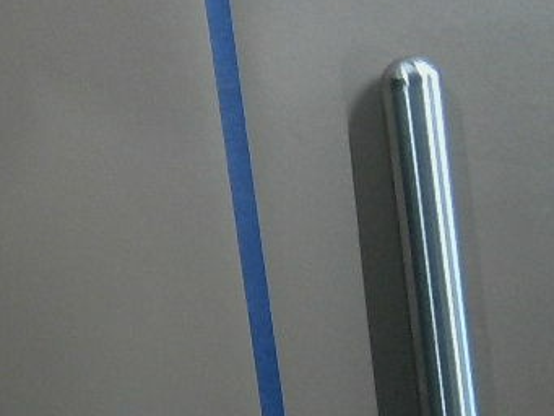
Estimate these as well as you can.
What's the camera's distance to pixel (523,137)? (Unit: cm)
Pixel (523,137) lies at roughly 33.2 cm from the camera.
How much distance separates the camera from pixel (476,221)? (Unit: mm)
Pixel (476,221) is at a depth of 334 mm.
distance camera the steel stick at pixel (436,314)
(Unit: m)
Looking through the camera, the steel stick at pixel (436,314) is about 0.320 m away.
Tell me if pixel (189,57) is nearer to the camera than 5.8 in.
No
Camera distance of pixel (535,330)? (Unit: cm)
The distance between the lens and pixel (535,330) is 34.5 cm.
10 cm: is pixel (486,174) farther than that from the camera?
Yes
